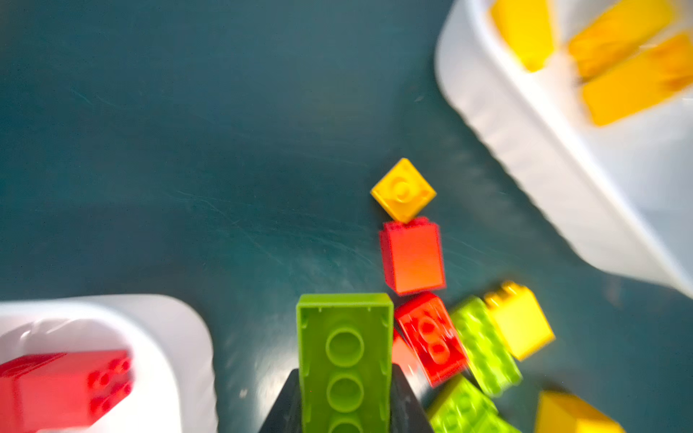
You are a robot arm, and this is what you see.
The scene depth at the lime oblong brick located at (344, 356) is 7.5 centimeters.
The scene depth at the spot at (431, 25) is 18.6 centimeters.
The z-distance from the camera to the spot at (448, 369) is 16.9 centimeters.
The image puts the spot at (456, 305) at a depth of 19.3 centimeters.
